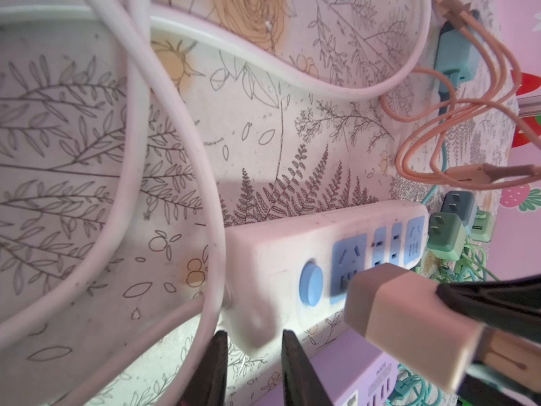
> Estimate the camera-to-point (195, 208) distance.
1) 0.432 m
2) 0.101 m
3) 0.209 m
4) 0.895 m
2) 0.101 m
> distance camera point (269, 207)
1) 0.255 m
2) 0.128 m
2) 0.128 m
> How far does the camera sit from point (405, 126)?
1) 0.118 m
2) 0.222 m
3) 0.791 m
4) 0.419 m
2) 0.222 m
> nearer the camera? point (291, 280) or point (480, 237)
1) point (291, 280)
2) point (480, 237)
1) point (291, 280)
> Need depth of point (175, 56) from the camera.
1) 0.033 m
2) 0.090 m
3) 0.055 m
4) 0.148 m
2) 0.090 m
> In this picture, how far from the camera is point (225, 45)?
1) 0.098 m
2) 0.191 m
1) 0.098 m
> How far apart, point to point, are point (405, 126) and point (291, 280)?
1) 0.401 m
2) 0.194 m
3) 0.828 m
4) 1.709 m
2) 0.194 m
